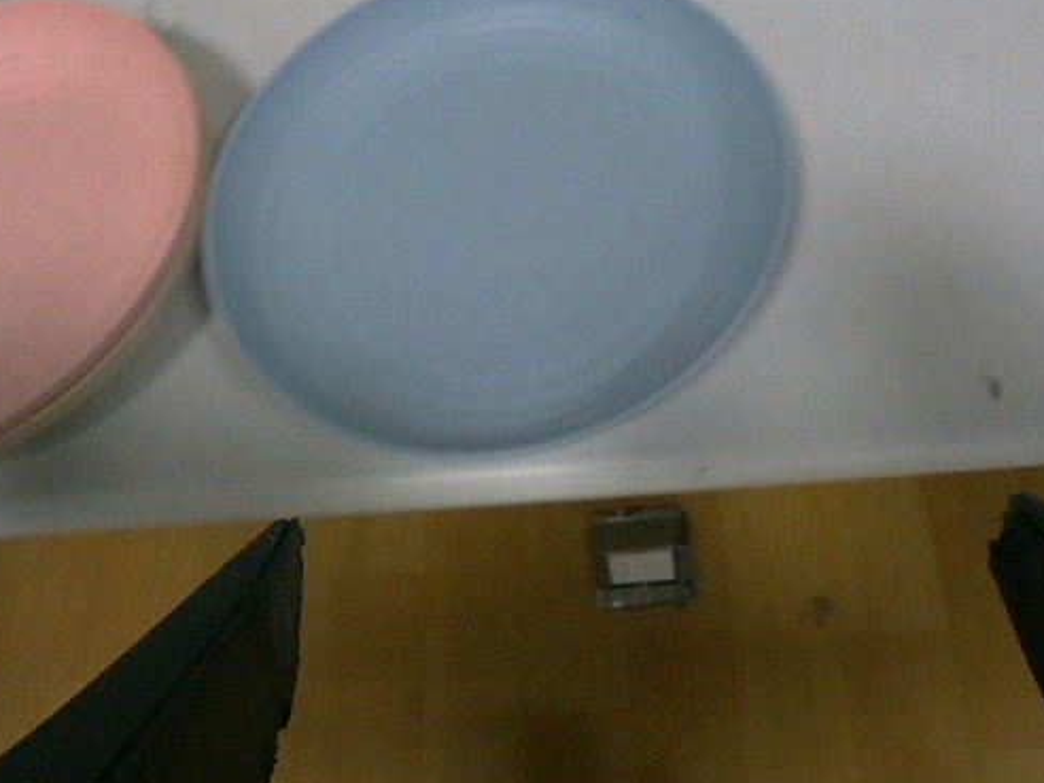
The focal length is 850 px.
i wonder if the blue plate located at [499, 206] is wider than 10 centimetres yep
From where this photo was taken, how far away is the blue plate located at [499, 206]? 33.9 centimetres
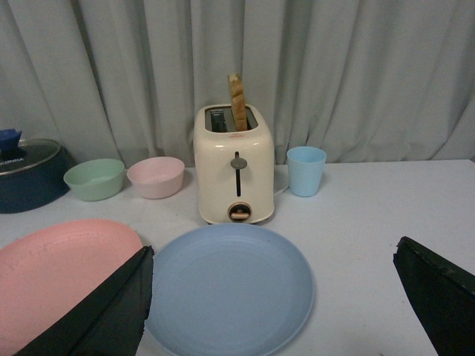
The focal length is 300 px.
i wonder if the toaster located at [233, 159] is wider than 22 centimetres nope
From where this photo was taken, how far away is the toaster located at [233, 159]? 44.4 centimetres
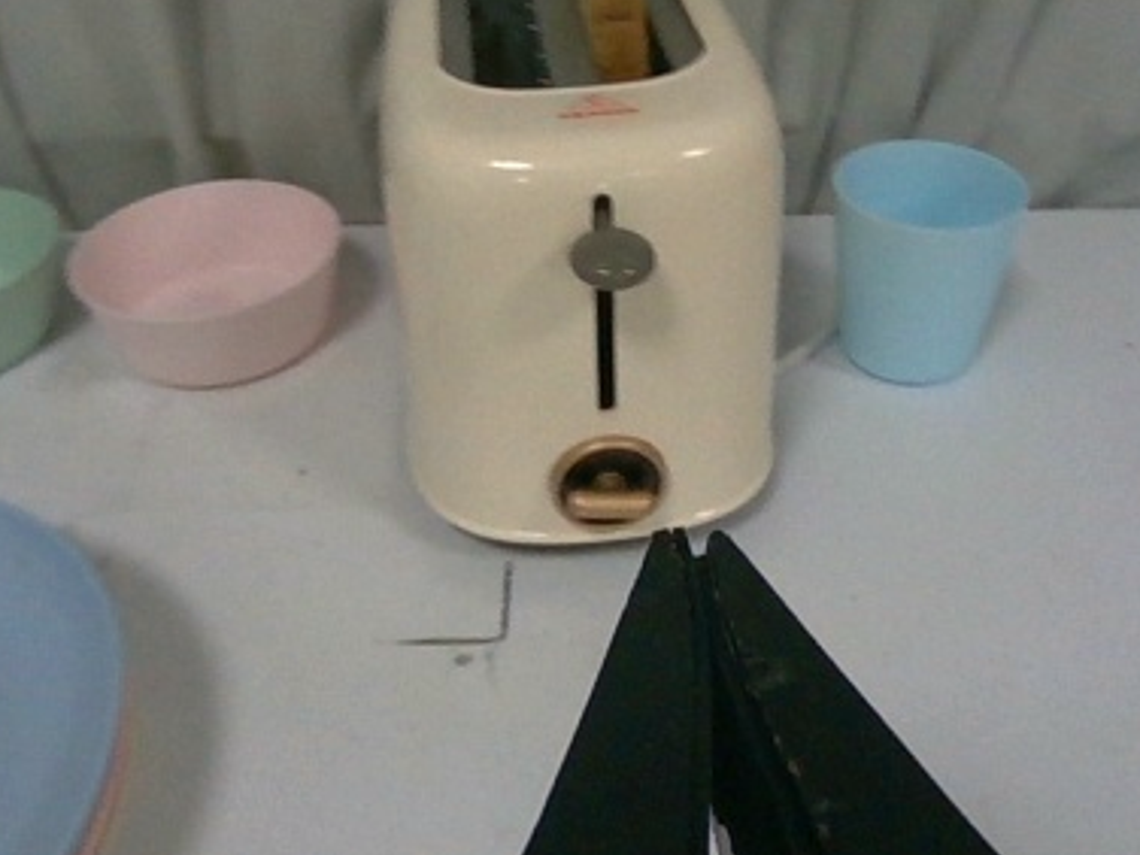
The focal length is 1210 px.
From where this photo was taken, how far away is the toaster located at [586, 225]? 35.4 centimetres
